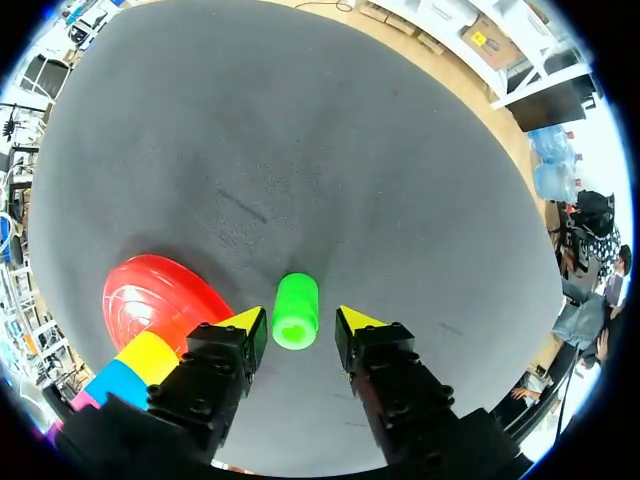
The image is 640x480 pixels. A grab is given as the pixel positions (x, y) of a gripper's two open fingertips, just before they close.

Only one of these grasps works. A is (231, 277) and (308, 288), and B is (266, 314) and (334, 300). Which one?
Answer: B

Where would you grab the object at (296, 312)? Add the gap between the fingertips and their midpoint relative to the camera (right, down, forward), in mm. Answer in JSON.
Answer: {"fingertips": [[258, 297], [334, 306]], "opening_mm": 46, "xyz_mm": [-7, 41, 122]}

